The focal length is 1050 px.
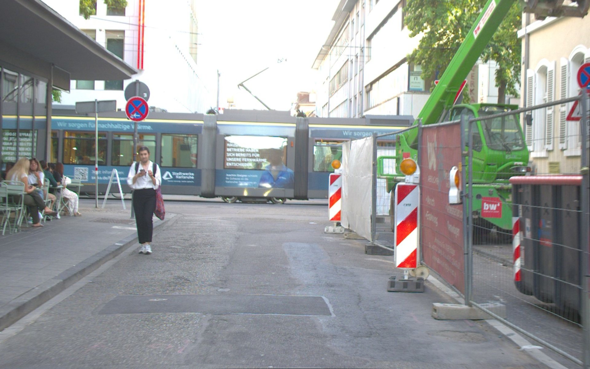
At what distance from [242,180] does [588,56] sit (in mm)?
18612

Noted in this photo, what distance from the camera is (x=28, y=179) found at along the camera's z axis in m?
19.6

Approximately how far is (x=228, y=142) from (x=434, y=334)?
29933 mm

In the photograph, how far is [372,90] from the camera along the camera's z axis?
69.8 metres

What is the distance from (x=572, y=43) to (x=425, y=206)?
12.3 meters

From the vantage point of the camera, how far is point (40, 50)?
21.9 meters

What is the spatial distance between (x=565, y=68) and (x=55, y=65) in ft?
37.9

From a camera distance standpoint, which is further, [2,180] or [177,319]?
[2,180]

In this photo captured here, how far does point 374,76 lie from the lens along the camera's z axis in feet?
229

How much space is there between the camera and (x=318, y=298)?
459 inches

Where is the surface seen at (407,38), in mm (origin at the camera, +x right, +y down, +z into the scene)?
(5761, -7122, 53213)

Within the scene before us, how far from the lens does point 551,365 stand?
8345 millimetres

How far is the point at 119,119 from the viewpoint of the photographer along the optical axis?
128 ft

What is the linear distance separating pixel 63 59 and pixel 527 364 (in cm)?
1727

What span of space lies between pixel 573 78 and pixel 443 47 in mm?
22705

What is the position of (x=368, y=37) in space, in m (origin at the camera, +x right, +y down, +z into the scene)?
(5.42, -10.18, 75.34)

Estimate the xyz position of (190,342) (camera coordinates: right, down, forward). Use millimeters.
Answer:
(-850, 1330, 8710)

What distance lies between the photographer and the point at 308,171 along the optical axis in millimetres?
39030

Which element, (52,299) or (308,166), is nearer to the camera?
(52,299)

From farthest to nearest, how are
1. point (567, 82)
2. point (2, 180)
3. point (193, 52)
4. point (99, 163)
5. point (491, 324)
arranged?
point (193, 52), point (99, 163), point (567, 82), point (2, 180), point (491, 324)

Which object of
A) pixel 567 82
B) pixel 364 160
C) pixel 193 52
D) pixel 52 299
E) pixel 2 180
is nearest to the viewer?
pixel 52 299

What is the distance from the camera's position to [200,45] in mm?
67208
